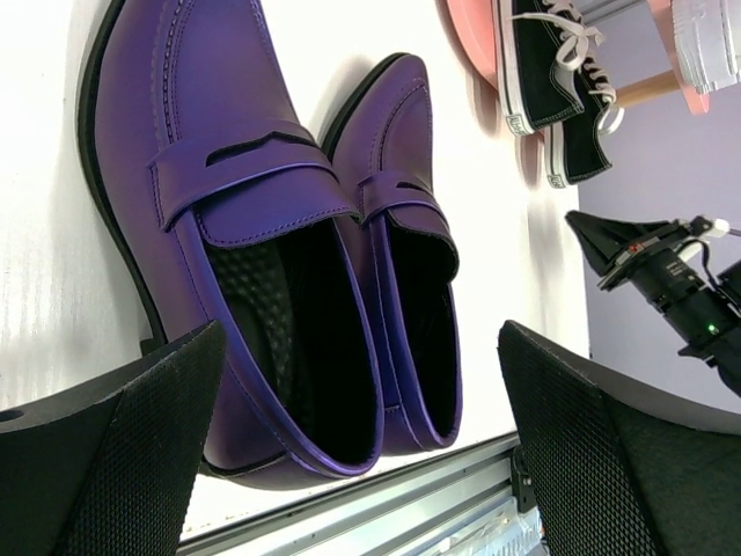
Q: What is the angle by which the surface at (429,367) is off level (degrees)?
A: 82
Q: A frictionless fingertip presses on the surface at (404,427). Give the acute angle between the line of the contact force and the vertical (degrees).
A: 73
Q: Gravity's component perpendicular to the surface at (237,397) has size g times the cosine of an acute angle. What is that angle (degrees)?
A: 76
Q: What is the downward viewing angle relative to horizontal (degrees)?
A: 42
